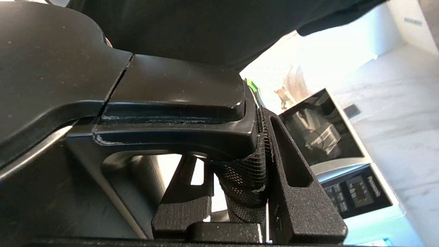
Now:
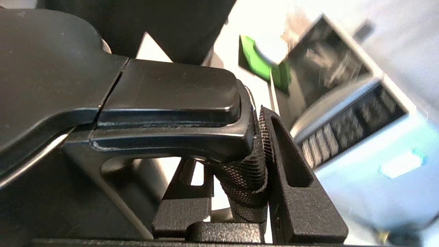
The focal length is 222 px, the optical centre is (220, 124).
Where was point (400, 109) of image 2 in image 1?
[384, 196]
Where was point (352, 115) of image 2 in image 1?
[338, 188]
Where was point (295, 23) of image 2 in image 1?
[292, 84]
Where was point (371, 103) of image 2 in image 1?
[358, 181]
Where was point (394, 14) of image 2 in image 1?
[378, 105]
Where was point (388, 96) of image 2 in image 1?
[374, 180]
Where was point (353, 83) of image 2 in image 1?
[344, 158]
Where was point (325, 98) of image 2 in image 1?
[315, 163]
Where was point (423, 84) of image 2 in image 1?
[393, 173]
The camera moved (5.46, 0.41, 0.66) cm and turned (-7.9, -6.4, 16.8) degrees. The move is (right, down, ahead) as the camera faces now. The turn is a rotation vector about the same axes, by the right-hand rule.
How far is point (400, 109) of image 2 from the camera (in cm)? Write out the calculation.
Match in image 1: (384, 196)
Lens distortion: small
Corrected for the turn = (384, 196) rotated by (7.9, 6.4, -16.8) degrees = (433, 112)
Parallax in x = 433 - 400 = 33 px
Pixels from centre = 433 - 220 = 213 px
Depth = (focal length × move right - pixels from centre × move ahead) / parallax = (222 × 5.46 - 213 × 0.66) / 33 = (1212.12 - 140.58) / 33 = 1071.54 / 33 = 32.5 cm
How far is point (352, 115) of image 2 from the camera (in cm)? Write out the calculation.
Match in image 1: (338, 188)
Lens distortion: small
Corrected for the turn = (338, 188) rotated by (7.9, 6.4, -16.8) degrees = (379, 118)
Parallax in x = 379 - 352 = 27 px
Pixels from centre = 379 - 220 = 159 px
Depth = (focal length × move right - pixels from centre × move ahead) / parallax = (222 × 5.46 - 159 × 0.66) / 27 = (1212.12 - 104.94) / 27 = 1107.18 / 27 = 41.0 cm
